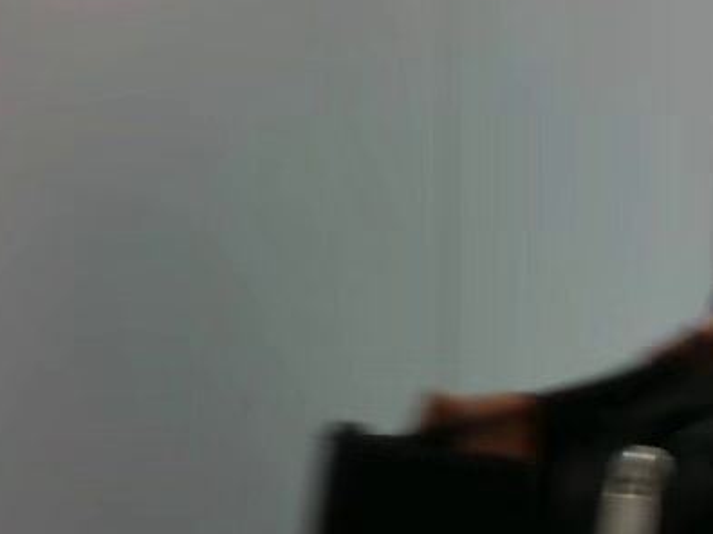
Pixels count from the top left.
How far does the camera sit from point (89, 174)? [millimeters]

about 397 mm

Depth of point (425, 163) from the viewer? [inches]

about 21.8 in

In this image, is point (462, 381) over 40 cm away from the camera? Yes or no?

yes

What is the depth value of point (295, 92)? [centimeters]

about 47.6 cm

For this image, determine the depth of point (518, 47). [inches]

about 24.0 in

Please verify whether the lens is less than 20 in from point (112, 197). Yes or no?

yes

